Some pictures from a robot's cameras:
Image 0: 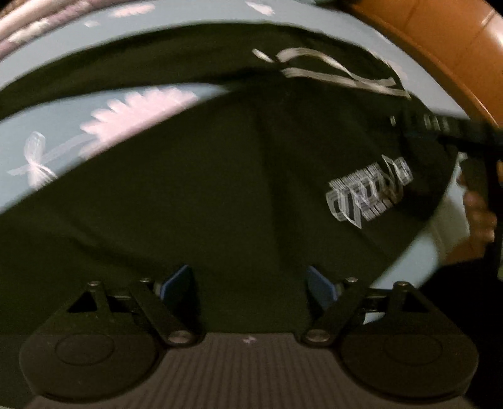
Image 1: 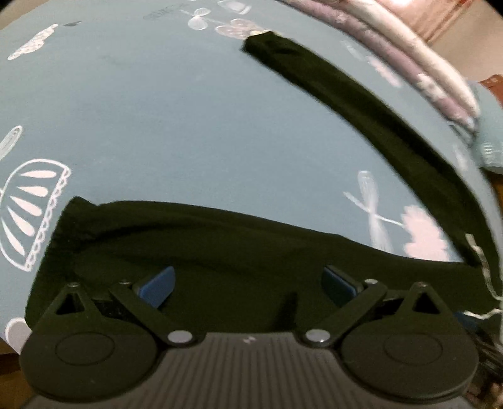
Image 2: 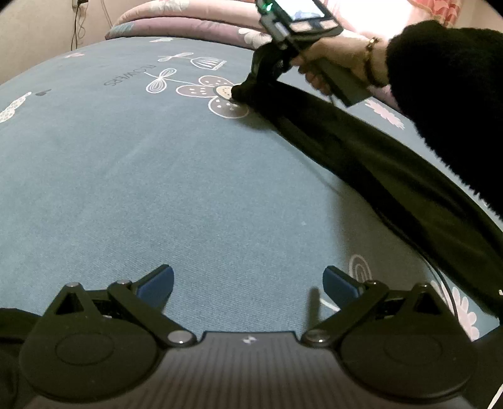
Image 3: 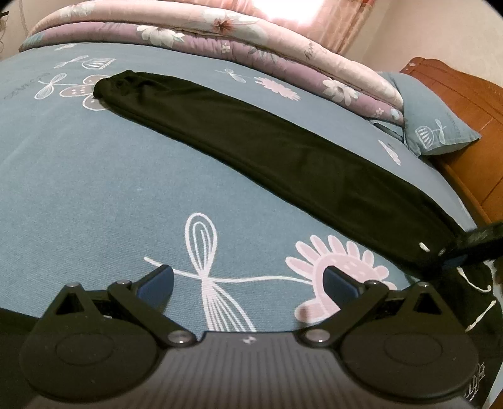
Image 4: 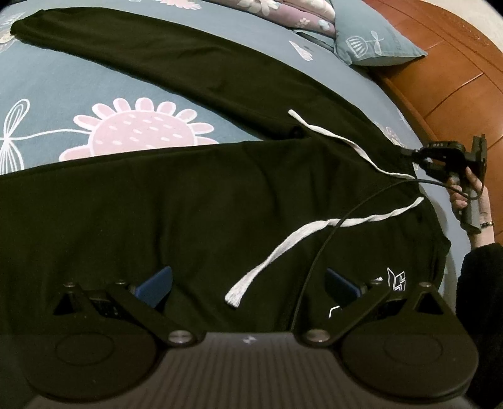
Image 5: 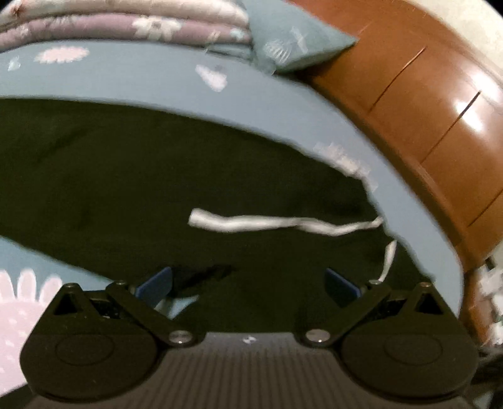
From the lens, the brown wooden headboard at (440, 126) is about 0.517 meters away.
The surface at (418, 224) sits 0.461 meters from the camera.
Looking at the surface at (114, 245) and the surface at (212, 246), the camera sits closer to the surface at (114, 245).
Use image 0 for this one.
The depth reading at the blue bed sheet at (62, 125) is 0.204 meters.
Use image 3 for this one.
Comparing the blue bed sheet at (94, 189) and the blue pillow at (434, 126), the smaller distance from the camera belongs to the blue bed sheet.
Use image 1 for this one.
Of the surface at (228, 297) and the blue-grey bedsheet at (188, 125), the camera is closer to the surface at (228, 297).
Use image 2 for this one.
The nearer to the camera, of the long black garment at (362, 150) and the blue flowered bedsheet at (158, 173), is the blue flowered bedsheet.
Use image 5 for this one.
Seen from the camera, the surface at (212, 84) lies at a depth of 0.456 meters.
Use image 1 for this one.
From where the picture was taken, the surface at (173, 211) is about 0.165 meters away.
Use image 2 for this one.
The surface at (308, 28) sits 0.213 meters from the camera.
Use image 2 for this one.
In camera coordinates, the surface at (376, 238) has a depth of 0.217 meters.
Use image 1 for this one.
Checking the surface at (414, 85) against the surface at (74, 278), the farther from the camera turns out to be the surface at (414, 85).
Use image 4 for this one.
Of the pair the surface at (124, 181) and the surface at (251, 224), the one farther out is the surface at (251, 224).
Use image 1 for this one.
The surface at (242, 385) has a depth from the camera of 0.044 meters.
